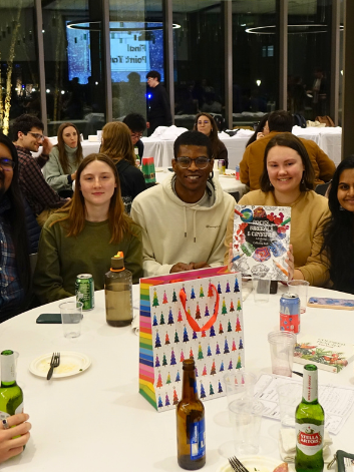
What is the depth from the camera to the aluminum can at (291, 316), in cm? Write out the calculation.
Edge pixels: (289, 293), (289, 331)
Physical size parallel to the image plane ≈ 12.5 cm
Apparent size = 331 − 293 = 38 px
Focal length ≈ 680 px
Distance = focal length × physical size ÷ apparent size = 680 × 12.5 ÷ 38 = 223.7 cm
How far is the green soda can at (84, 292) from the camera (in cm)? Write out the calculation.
Edge pixels: (85, 273), (84, 310)
Physical size parallel to the image plane ≈ 14.1 cm
Apparent size = √((85 − 84)² + (310 − 273)²) = 37 px
Distance = focal length × physical size ÷ apparent size = 680 × 14.1 ÷ 37 = 259.1 cm
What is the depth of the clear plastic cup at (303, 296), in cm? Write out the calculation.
Edge pixels: (301, 279), (300, 313)
Physical size parallel to the image plane ≈ 12.2 cm
Apparent size = √((301 − 300)² + (313 − 279)²) = 34 px
Distance = focal length × physical size ÷ apparent size = 680 × 12.2 ÷ 34 = 244.0 cm
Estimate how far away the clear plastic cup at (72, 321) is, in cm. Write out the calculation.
Edge pixels: (69, 300), (74, 337)
Physical size parallel to the image plane ≈ 13.0 cm
Apparent size = √((74 − 69)² + (337 − 300)²) = 37 px
Distance = focal length × physical size ÷ apparent size = 680 × 13.0 ÷ 37 = 238.9 cm
